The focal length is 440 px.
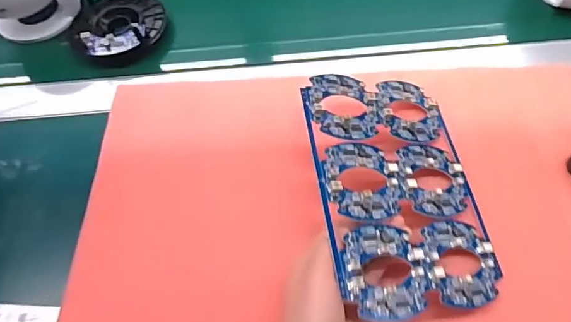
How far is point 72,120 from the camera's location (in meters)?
0.438

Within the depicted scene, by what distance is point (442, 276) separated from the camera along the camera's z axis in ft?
0.987

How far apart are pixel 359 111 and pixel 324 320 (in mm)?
173

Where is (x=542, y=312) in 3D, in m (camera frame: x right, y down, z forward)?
(0.194, 0.115, 0.311)

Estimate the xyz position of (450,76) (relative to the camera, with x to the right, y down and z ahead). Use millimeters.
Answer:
(165, -84, 415)

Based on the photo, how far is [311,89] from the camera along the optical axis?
1.182 ft

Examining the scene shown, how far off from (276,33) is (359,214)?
2.674 ft

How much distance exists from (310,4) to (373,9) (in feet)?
0.511

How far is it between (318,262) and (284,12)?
861 mm

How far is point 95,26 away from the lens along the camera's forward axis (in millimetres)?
495

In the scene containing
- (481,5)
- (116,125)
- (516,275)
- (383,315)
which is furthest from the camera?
(481,5)

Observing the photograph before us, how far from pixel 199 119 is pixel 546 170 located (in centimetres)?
34.3

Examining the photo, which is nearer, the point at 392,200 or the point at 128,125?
the point at 392,200

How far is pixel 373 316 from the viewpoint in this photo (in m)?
0.279

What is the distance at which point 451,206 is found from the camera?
0.342m

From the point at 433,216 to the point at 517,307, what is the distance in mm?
92

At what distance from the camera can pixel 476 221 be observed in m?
0.342

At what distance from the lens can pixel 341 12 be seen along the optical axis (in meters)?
1.054

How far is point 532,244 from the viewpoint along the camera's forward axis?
0.335m

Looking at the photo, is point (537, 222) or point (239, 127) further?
point (239, 127)

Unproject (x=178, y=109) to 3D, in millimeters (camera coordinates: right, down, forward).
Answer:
(-108, -54, 466)

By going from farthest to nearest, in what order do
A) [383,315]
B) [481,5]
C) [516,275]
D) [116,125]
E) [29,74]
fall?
[481,5], [29,74], [116,125], [516,275], [383,315]
